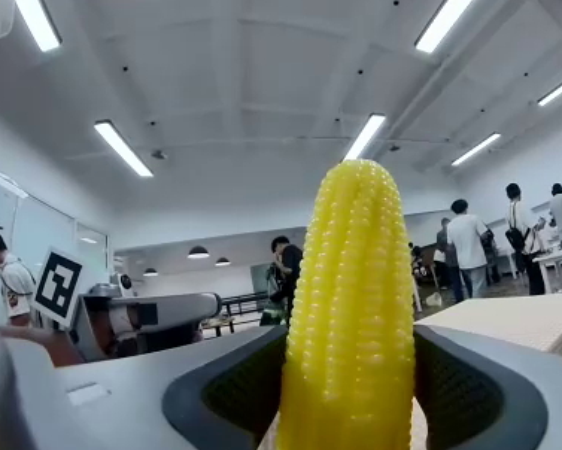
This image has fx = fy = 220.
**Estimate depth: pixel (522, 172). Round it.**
286 cm

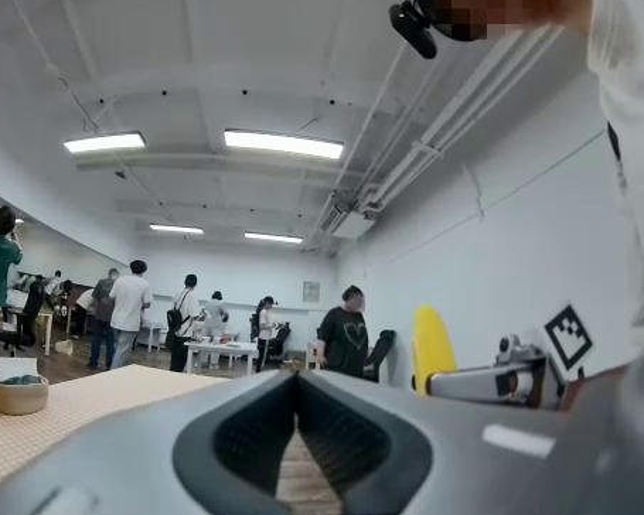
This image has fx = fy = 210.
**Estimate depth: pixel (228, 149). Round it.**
284 cm

